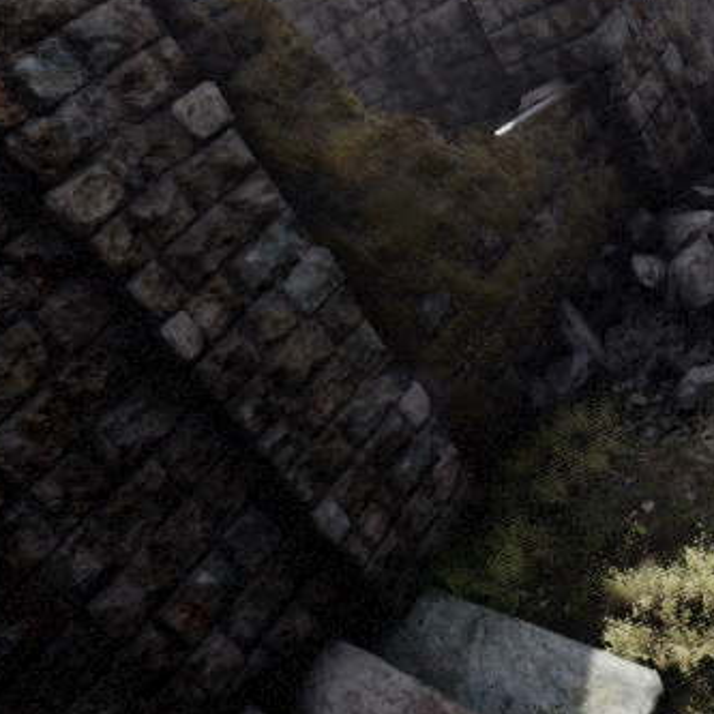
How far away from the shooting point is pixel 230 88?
4.95 meters

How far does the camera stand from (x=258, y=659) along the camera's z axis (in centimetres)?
546

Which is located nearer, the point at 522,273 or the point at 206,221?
the point at 206,221

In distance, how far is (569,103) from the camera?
7215 millimetres

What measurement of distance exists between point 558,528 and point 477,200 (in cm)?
300

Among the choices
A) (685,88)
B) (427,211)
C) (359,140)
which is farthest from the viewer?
(685,88)

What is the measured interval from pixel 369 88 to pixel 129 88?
21.9 feet

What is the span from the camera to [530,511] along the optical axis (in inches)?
241

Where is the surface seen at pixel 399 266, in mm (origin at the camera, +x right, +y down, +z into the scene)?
(385, -814, 5958)

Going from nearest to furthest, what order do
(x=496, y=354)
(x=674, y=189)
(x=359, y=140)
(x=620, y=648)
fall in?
(x=620, y=648) < (x=359, y=140) < (x=496, y=354) < (x=674, y=189)

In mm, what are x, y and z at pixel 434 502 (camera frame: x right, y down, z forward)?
(660, 1178, 5957)

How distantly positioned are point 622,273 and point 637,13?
3034mm

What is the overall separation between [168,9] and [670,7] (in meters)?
7.04

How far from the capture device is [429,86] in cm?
943

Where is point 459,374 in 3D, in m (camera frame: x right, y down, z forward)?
(0.98, 0.13, 6.49)

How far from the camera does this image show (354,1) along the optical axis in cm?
915

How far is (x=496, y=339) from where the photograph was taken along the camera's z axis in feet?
21.9

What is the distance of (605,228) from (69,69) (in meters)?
5.81

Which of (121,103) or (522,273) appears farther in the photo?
(522,273)

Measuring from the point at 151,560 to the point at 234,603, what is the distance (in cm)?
75

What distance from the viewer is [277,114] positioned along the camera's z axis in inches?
206

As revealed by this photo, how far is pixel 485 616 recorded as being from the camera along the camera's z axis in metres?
5.34
